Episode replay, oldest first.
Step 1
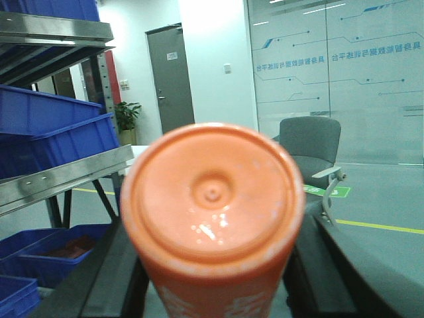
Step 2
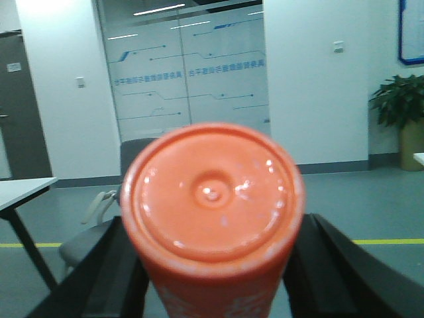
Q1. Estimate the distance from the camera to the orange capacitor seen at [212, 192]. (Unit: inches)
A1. 3.6

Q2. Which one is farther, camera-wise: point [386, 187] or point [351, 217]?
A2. point [386, 187]

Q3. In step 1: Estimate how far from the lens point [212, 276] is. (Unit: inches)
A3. 2.8

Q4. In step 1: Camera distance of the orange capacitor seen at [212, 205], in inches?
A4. 3.1

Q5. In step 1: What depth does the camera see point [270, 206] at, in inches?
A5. 3.0

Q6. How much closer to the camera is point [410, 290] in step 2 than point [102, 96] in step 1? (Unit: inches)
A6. 55.8

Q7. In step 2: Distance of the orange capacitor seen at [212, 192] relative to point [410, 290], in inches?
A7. 2.0

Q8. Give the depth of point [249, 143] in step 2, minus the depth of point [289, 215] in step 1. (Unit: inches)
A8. 0.9

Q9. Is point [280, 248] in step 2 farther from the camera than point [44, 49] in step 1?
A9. No.

